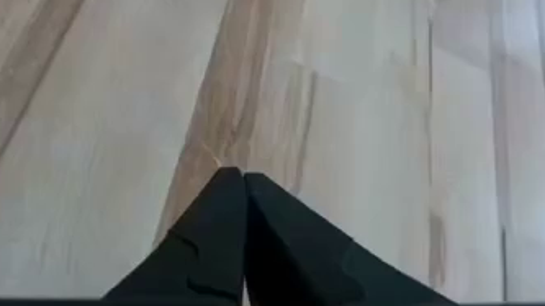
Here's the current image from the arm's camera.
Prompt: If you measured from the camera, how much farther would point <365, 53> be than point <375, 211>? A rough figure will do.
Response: Something like 4 cm.

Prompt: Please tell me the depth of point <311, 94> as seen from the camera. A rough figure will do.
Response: It's 29 cm away.

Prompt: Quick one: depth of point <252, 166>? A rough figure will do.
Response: It's about 26 cm away.

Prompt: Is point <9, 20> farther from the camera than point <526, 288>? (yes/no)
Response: no

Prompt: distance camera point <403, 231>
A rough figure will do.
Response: It's roughly 28 cm from the lens.

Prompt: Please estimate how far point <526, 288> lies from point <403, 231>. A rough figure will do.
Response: The distance is about 8 cm.

